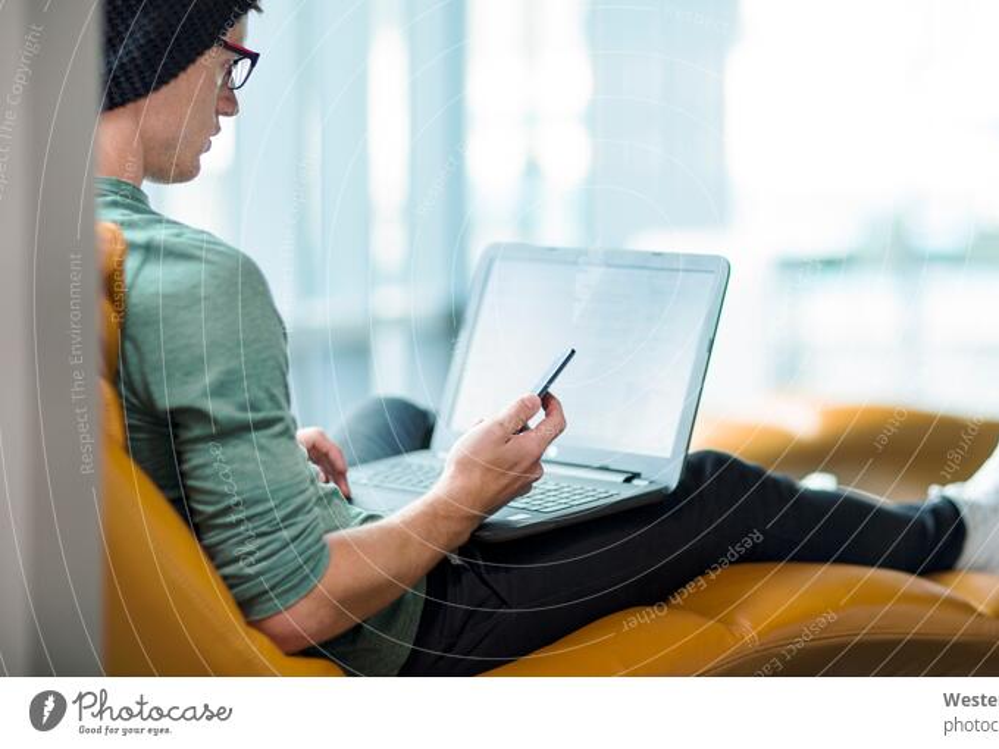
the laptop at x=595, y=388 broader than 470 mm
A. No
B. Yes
A.
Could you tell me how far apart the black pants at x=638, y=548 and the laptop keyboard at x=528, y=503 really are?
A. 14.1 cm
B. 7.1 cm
A.
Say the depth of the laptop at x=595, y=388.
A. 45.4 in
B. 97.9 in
B.
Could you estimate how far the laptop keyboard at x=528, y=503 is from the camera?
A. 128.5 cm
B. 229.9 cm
B.
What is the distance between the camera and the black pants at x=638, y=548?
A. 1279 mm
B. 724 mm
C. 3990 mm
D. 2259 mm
D.
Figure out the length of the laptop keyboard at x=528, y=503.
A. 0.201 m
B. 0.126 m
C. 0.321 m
C.
